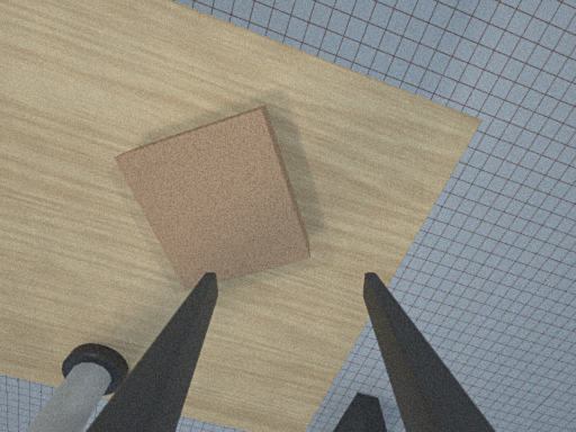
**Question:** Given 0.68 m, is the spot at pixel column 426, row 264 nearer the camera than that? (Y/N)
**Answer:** N

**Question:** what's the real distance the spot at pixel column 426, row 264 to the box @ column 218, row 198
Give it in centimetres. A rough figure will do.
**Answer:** 125 cm

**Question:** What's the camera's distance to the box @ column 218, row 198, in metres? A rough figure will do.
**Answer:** 0.32 m

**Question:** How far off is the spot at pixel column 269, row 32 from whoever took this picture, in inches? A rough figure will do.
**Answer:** 40 in

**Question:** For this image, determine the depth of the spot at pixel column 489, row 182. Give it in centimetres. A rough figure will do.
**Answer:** 120 cm

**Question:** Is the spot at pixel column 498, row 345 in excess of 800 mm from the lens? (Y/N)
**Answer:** Y

